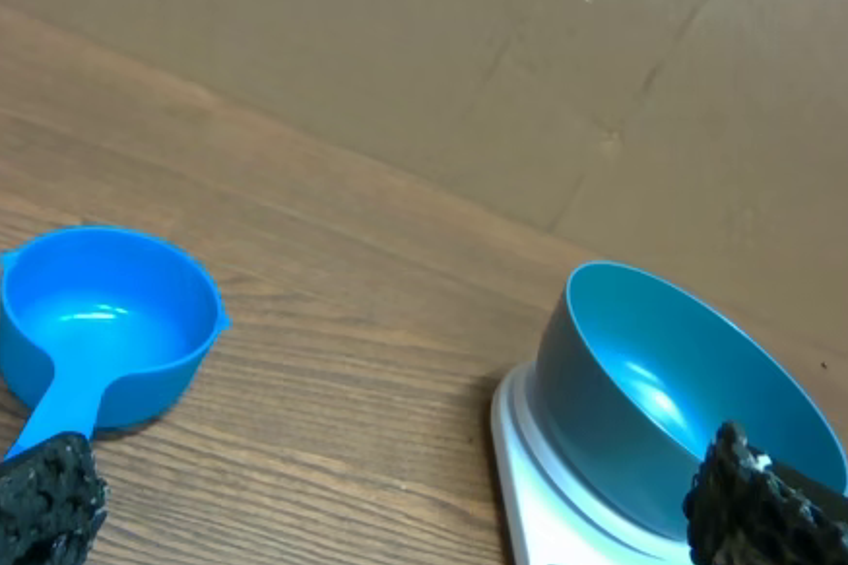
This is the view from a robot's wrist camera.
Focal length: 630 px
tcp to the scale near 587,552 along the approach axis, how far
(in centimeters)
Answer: 14
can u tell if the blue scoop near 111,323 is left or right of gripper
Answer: left
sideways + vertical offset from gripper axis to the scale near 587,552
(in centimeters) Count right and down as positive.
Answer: (9, 20)
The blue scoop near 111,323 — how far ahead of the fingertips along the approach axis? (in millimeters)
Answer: 182
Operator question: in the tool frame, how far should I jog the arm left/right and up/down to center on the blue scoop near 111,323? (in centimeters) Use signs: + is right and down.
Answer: (-14, 9)
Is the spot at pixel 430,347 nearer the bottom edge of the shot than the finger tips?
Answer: no
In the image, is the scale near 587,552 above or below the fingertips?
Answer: below
